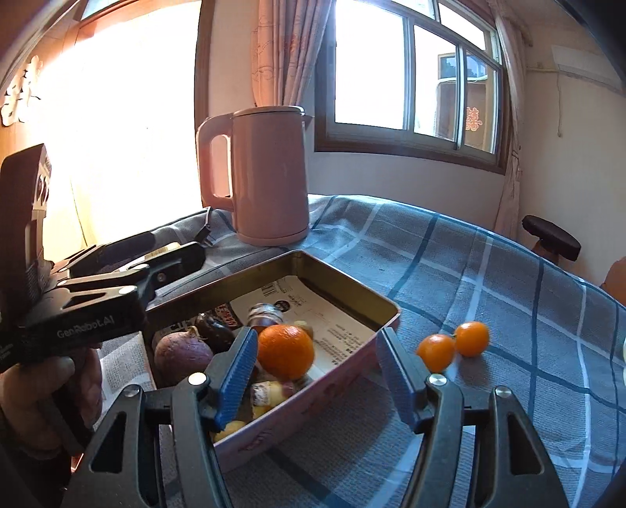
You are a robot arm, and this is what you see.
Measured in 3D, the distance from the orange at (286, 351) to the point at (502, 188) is 245.8 cm.
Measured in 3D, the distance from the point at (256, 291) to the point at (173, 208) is 100.0 cm.
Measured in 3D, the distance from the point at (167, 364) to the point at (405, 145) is 147.4 cm.
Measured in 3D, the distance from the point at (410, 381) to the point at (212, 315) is 21.9 cm.
